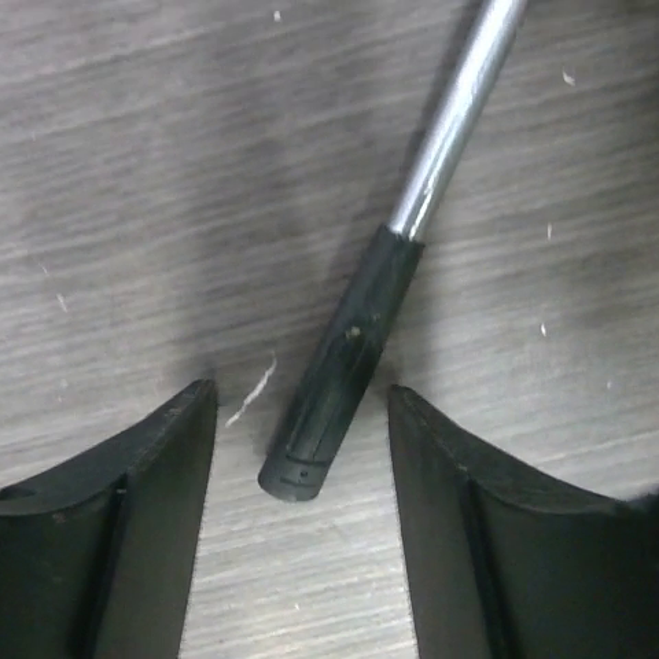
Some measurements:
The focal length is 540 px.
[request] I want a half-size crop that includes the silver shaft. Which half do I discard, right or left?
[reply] Left.
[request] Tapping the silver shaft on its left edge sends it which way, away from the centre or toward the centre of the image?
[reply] Away from the centre.
